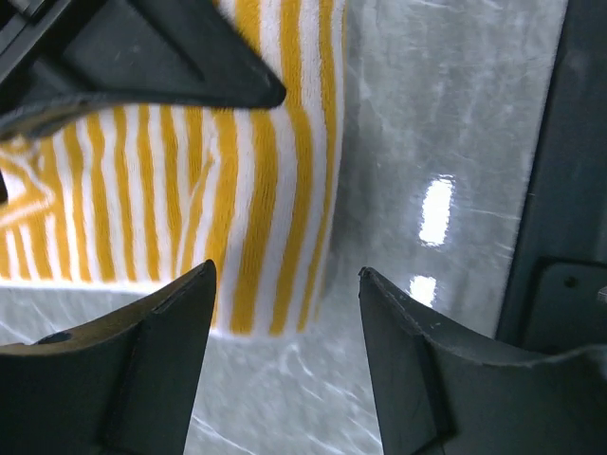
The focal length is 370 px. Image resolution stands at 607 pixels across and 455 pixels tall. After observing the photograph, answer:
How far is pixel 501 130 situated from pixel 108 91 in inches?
7.50

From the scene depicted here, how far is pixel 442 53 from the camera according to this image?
0.194 meters

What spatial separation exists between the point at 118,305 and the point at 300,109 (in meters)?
0.188

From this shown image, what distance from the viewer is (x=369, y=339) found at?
12.9cm

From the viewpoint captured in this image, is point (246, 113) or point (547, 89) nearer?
point (246, 113)

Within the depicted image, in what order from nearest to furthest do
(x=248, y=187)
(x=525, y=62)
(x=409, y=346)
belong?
(x=409, y=346) → (x=248, y=187) → (x=525, y=62)

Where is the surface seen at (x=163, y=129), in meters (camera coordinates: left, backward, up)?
(0.081, -0.216, 0.059)

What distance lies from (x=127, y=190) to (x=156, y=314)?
15.9 centimetres

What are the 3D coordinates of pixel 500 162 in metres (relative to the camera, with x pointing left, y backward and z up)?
(-0.107, -0.200, 0.037)

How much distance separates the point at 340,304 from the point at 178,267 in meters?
0.102

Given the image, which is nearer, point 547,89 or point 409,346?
point 409,346

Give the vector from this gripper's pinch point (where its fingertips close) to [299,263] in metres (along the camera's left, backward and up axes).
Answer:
(-0.005, -0.025, 0.002)

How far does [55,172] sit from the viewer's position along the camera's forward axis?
0.230 metres

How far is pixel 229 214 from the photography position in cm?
16.2

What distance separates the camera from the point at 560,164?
7.62 inches

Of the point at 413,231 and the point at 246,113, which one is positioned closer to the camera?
the point at 246,113

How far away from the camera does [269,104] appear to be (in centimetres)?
16.0

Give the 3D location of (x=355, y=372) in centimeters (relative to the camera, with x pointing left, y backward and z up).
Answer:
(-3.4, -23.6, -9.1)

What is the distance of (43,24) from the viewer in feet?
0.421

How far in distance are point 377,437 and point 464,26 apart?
0.251m

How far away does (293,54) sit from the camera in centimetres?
15.8

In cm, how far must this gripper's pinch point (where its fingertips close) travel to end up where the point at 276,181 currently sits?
4.0

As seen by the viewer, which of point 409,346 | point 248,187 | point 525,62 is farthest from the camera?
point 525,62

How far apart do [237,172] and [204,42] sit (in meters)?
0.055

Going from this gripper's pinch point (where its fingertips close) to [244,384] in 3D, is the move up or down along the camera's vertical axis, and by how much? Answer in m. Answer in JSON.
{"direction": "down", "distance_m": 0.087}

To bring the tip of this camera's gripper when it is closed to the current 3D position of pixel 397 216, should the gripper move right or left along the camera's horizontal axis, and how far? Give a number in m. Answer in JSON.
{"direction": "right", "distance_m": 0.061}

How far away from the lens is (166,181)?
22.2 centimetres
